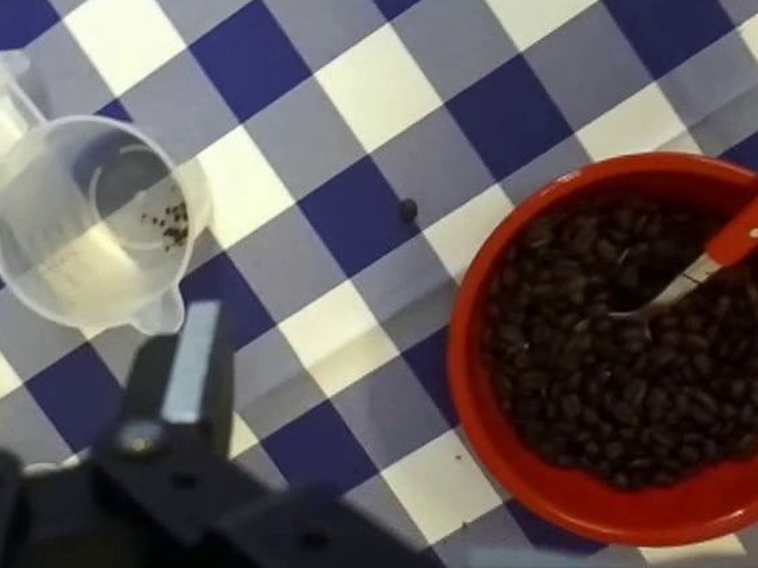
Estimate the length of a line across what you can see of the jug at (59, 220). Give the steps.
Real size ≈ 9.3 cm
Edge pixels: (13, 293), (121, 123)
Apparent size = √((121 − 13)² + (293 − 123)²) = 201 px
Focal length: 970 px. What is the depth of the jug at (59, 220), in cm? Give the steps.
Distance from the camera = focal length × real size / apparent size = 970 × 9.3 / 201 = 44.9 cm
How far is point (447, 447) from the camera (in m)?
0.465
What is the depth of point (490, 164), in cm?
44.3
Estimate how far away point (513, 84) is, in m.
0.436
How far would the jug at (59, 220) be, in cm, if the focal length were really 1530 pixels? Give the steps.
Distance from the camera = focal length × real size / apparent size = 1530 × 9.3 / 201 = 70.8 cm
